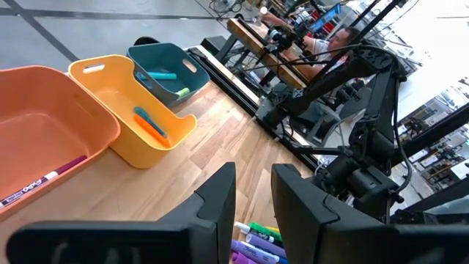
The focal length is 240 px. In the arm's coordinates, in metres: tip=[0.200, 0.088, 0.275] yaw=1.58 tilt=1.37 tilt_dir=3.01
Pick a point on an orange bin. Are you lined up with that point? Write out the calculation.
Orange bin: pixel (103, 73)
Going straight down, the gripper lands: below the picture
Gap right in the picture ≈ -0.171 m
Gap up in the picture ≈ 0.346 m
Picture right, in the arm's axes = (cos(yaw), sin(yaw)) = (cos(1.58), sin(1.58)) = (-0.009, 1.000)
Picture up, in the arm's axes = (-sin(yaw), cos(yaw)) = (-1.000, -0.009)
Move = gap right * picture right + gap up * picture up = -0.171 * (-0.009, 1.000) + 0.346 * (-1.000, -0.009) = (-0.344, -0.174) m
Goal = tip + move = (0.200, 0.088) + (-0.344, -0.174) = (-0.144, -0.086) m
Distance to move = sqrt((-0.344)^2 + (-0.174)^2) = 0.386 m
Lined up (within 0.02 m)? 0.386 >= 0.02, so no
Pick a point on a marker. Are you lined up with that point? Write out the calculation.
Marker: pixel (245, 228)
Going straight down, the gripper lands: below the picture
Gap right in the picture ≈ 0.190 m
Gap up in the picture ≈ 0.196 m
Picture right, in the arm's axes = (cos(yaw), sin(yaw)) = (cos(1.58), sin(1.58)) = (-0.009, 1.000)
Picture up, in the arm's axes = (-sin(yaw), cos(yaw)) = (-1.000, -0.009)
Move = gap right * picture right + gap up * picture up = 0.190 * (-0.009, 1.000) + 0.196 * (-1.000, -0.009) = (-0.198, 0.188) m
Goal = tip + move = (0.200, 0.088) + (-0.198, 0.188) = (0.002, 0.276) m
Distance to move = sqrt((-0.198)^2 + 0.188^2) = 0.273 m
Lined up (within 0.02 m)? 0.273 >= 0.02, so no
